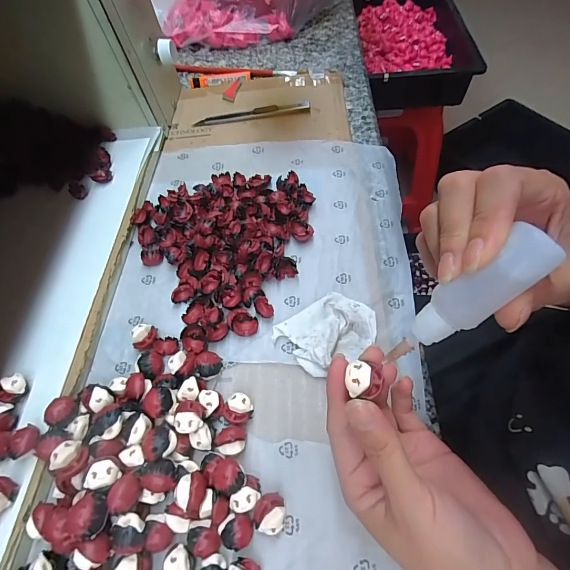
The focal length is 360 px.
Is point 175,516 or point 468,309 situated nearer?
point 468,309

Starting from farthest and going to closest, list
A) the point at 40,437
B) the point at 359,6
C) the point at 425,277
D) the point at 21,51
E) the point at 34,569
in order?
the point at 425,277 → the point at 359,6 → the point at 21,51 → the point at 40,437 → the point at 34,569

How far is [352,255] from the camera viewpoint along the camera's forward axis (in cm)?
31.3

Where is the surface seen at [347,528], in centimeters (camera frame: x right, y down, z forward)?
(3.6, 14.0, 21.7)

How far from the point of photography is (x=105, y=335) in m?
0.294

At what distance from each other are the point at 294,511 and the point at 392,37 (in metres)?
0.947

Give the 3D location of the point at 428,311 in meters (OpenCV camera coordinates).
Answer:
(0.067, 0.012, 0.169)

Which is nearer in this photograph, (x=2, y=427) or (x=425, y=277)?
(x=2, y=427)

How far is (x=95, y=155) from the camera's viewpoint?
0.367 metres

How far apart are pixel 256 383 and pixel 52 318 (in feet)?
0.586

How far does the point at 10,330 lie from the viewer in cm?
29.4

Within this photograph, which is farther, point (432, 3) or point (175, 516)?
point (432, 3)

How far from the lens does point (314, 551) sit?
0.704 ft

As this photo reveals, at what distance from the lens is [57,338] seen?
0.948 ft

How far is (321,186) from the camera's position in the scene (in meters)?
0.345

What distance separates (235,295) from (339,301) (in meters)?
0.083

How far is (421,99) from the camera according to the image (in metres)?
0.732

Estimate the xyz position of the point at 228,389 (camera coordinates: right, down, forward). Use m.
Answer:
(-0.041, 0.075, 0.267)

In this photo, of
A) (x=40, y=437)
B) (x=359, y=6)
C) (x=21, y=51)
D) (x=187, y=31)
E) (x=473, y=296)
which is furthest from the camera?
(x=359, y=6)

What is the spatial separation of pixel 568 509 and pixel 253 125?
1.350 ft

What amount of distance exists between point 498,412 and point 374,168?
0.795 ft

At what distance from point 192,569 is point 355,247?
0.246 metres

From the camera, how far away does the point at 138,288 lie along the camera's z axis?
0.316 meters
